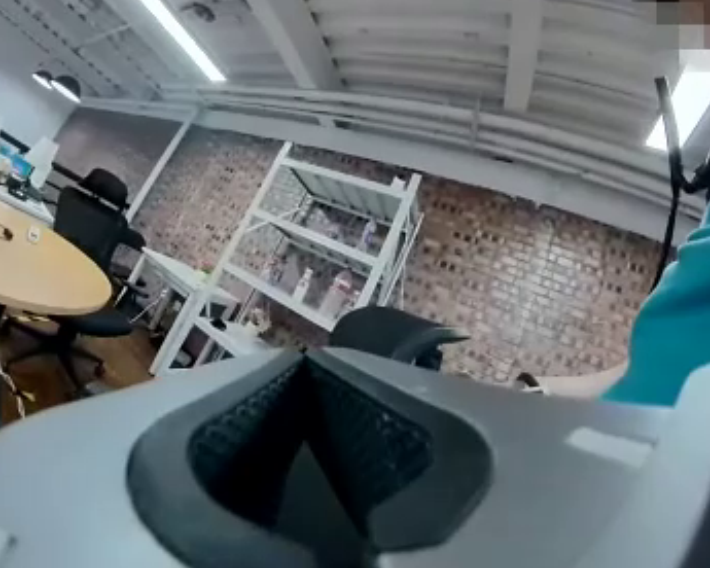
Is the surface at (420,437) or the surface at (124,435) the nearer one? the surface at (124,435)
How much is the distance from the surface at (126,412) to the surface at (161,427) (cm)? 1.1 cm
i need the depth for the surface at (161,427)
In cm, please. 6.5 cm
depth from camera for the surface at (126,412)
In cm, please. 6.5 cm
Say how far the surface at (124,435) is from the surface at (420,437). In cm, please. 7.1 cm
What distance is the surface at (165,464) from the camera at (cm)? 5.7 cm
